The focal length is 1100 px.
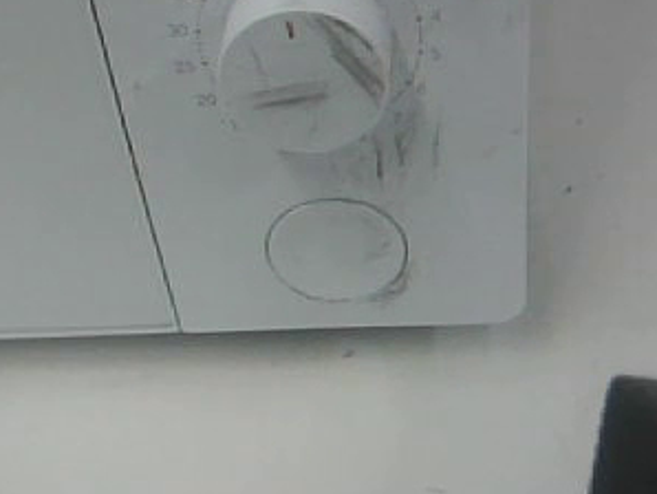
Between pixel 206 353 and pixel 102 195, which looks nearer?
pixel 102 195

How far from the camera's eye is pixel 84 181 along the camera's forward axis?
0.881 feet

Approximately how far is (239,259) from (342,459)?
5.8 centimetres

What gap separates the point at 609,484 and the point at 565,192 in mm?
246

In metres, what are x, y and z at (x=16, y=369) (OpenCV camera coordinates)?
(-0.092, 0.036, 0.323)

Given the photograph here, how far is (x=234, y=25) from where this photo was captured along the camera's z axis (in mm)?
222

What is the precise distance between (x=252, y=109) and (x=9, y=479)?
0.130 metres

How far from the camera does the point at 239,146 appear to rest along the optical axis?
258mm

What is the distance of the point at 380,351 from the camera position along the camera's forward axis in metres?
0.314

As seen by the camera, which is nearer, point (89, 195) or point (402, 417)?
point (89, 195)

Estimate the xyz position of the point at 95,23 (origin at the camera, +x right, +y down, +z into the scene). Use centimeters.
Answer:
(-5.1, -4.9, 23.8)

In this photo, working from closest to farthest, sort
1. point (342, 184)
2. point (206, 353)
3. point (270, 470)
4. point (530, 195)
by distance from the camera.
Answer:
point (342, 184)
point (270, 470)
point (206, 353)
point (530, 195)

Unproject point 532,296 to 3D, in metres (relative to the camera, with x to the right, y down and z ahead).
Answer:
(0.059, 0.014, 0.324)

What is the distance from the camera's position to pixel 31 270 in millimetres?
290

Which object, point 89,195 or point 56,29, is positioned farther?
point 89,195

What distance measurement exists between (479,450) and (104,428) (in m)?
0.101

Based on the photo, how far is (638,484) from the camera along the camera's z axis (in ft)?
0.367

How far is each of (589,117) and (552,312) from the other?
9.6 cm

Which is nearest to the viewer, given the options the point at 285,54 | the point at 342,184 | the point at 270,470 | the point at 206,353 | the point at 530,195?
the point at 285,54

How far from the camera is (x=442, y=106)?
0.812ft

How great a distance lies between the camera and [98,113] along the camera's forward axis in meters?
0.254

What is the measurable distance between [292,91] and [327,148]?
1.7 centimetres

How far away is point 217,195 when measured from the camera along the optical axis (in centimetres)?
26.8
